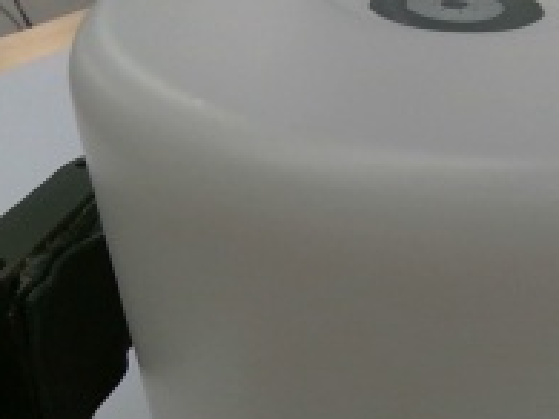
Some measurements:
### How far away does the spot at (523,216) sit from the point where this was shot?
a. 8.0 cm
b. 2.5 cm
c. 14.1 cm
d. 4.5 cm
d

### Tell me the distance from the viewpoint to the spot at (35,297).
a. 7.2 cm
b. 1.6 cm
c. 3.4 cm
a

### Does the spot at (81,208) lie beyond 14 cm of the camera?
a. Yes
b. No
b

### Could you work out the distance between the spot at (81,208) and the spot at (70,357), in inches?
0.7 in.

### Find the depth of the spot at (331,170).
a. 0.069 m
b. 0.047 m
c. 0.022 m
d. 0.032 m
b

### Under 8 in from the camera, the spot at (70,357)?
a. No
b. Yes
b

